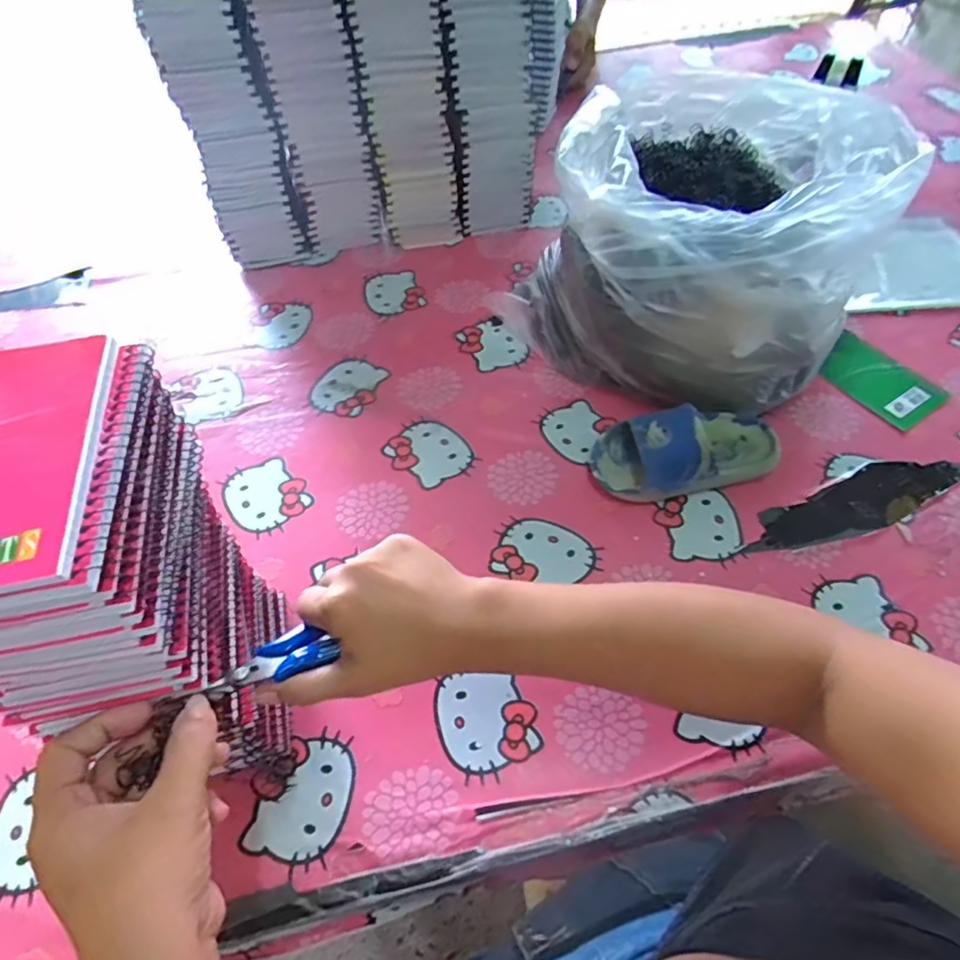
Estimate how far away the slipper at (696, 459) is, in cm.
55.2
